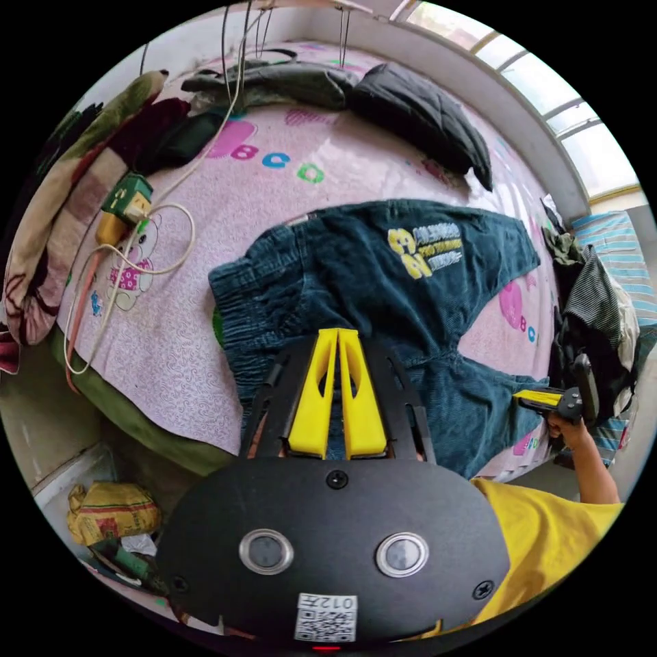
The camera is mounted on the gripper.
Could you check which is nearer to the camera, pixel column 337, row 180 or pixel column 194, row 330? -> pixel column 194, row 330
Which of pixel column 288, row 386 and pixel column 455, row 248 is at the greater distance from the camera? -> pixel column 455, row 248
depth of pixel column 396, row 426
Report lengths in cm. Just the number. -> 6.6
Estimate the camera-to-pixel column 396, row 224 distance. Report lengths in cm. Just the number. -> 23.3
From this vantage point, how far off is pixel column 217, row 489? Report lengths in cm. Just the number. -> 4.0
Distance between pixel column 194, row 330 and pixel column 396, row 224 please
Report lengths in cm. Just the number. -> 28.7
